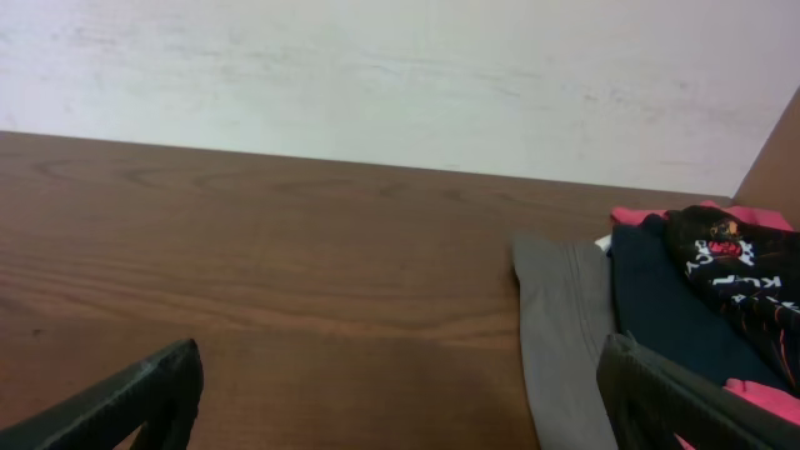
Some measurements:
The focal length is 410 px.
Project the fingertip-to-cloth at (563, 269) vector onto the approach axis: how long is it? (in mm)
261
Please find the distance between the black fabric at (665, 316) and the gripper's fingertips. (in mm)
309
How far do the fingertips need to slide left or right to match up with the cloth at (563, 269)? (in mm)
right by 157
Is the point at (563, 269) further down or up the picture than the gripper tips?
up
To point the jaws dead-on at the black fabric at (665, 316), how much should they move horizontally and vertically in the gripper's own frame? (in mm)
right by 211, then down by 127
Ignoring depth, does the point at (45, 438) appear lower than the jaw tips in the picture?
yes
